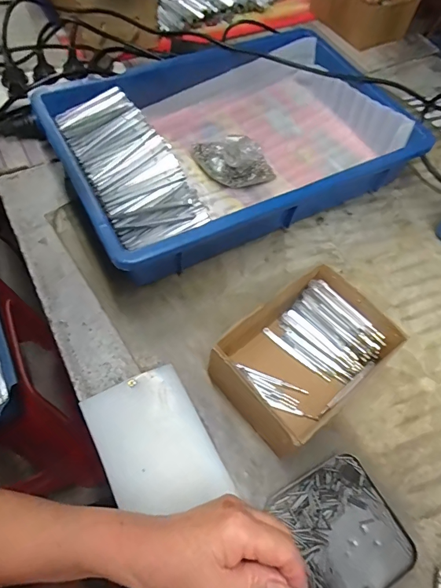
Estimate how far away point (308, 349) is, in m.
0.355
